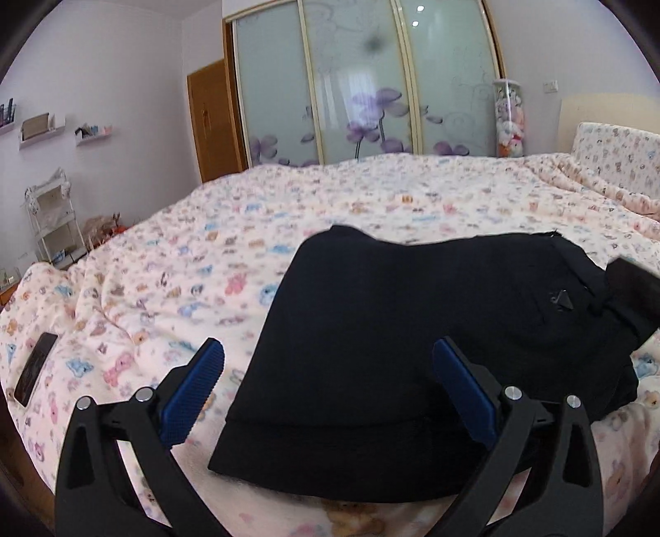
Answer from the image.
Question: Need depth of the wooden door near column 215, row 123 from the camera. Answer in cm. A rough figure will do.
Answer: 258

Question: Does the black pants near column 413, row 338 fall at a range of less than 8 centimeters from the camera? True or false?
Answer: false

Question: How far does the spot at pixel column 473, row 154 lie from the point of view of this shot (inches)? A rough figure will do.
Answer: 72

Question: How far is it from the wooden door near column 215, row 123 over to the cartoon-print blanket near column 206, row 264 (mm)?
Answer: 3120

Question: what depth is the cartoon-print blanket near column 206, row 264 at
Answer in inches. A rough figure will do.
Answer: 15

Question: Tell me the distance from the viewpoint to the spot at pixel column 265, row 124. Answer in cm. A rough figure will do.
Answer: 206

